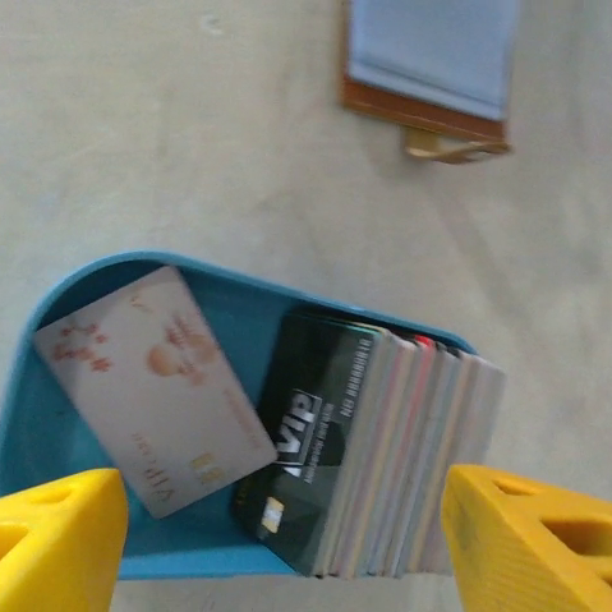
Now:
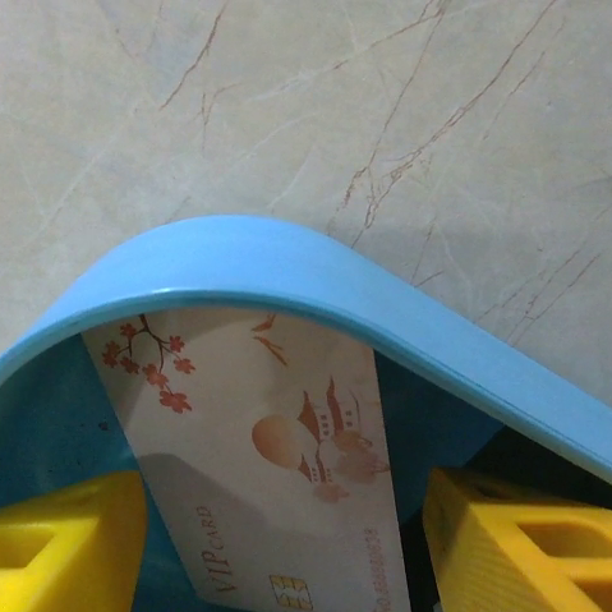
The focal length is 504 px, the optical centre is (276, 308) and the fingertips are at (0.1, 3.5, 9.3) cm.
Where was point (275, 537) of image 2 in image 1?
[182, 429]
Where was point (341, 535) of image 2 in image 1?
[214, 404]
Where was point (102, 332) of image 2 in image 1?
[49, 341]
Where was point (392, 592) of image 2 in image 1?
[254, 427]
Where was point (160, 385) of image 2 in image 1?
[89, 358]
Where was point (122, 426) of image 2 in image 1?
[73, 400]
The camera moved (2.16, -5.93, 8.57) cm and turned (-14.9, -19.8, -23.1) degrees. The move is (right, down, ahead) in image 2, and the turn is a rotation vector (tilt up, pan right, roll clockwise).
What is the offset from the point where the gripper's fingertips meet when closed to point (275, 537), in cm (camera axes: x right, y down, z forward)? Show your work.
Same point in image 1: (182, 429)
Lens distortion: small
Without the rotation = (182, 429) rotated by (14.9, 19.8, 23.1) degrees = (342, 287)
Disparity in y = 287 - 537 = -250 px
Pixels from centre = 287 - 308 = -21 px
Depth = (focal length * move down - pixels from centre * move ahead) / disparity = (504 * (-5.93) - (-21) * 8.57) / (-250) = (-2988.72 - (-179.97)) / (-250) = -2808.75 / (-250) = 11.2 cm
Right of the camera = (x - centre x) * depth / focal length = (275 - 276) * 11.2 / 504 = 0.0 cm
Down from the camera = (y - centre y) * depth / focal length = (537 - 308) * 11.2 / 504 = 5.1 cm
From the fingertips = (right, down, depth) - fingertips = (0.0, 5.1, 11.2) - (0.1, 3.5, 9.3) = (-0.1, 1.6, 1.9) cm
If I closed now, would that point be between the fingertips? no
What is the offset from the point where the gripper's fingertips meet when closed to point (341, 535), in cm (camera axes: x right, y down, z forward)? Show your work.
Same point in image 1: (214, 404)
Lens distortion: small
Without the rotation = (214, 404) rotated by (14.9, 19.8, 23.1) degrees = (380, 278)
Disparity in y = 278 - 535 = -257 px
Pixels from centre = 278 - 308 = -30 px
Depth = (focal length * move down - pixels from centre * move ahead) / disparity = (504 * (-5.93) - (-30) * 8.57) / (-257) = (-2988.72 - (-257.1)) / (-257) = -2731.62 / (-257) = 10.6 cm
Right of the camera = (x - centre x) * depth / focal length = (341 - 276) * 10.6 / 504 = 1.4 cm
Down from the camera = (y - centre y) * depth / focal length = (535 - 308) * 10.6 / 504 = 4.8 cm
From the fingertips = (right, down, depth) - fingertips = (1.4, 4.8, 10.6) - (0.1, 3.5, 9.3) = (1.3, 1.3, 1.3) cm
If I closed now, would that point be between the fingertips? maybe
